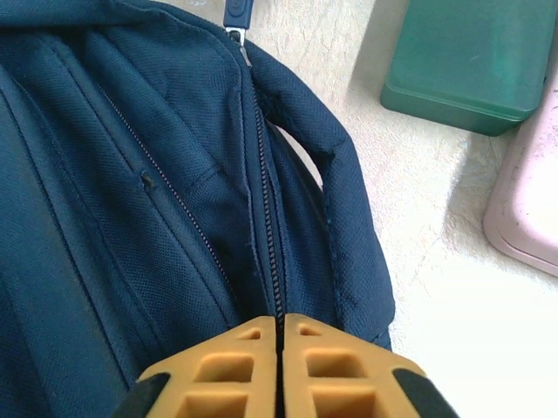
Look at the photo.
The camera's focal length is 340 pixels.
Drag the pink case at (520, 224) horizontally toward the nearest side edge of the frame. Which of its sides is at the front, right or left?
right
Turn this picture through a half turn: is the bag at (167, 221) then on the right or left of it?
right
